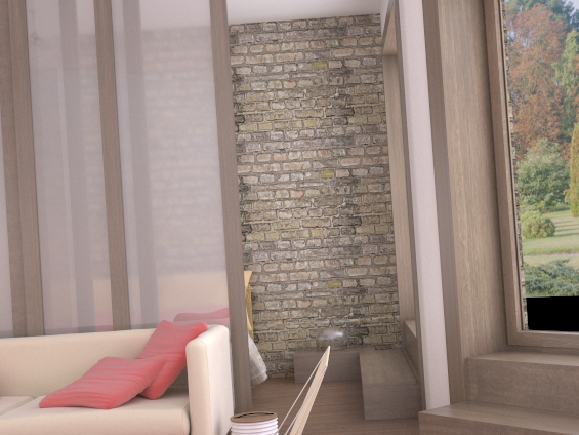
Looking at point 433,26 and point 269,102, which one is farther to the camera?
point 269,102

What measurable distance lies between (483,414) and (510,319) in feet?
2.64

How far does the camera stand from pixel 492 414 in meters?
4.64

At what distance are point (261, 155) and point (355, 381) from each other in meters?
2.20

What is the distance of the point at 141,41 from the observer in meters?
5.53

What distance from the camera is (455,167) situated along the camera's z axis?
516cm

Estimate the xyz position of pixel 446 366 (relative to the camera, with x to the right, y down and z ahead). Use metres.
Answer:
(0.91, 0.87, 5.24)

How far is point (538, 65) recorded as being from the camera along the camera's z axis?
509 cm

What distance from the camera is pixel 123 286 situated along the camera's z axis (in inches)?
216

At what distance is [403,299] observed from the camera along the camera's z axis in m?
7.76

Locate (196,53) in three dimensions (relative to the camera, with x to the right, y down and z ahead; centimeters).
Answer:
(-56, -99, 551)

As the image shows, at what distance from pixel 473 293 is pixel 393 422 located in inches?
45.9

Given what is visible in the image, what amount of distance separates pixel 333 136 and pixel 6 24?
3.40 m

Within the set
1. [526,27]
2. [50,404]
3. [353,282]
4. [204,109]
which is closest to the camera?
[50,404]

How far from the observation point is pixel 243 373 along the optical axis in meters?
5.43

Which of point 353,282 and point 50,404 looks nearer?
point 50,404

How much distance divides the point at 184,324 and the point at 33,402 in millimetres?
983

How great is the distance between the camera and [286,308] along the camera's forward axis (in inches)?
325

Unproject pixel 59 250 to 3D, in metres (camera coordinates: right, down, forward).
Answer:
(-1.39, 0.20, 5.58)

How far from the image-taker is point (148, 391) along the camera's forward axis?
4709 mm

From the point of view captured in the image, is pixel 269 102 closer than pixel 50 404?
No

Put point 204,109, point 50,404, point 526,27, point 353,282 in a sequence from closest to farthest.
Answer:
point 50,404, point 526,27, point 204,109, point 353,282

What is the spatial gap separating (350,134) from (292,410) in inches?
111
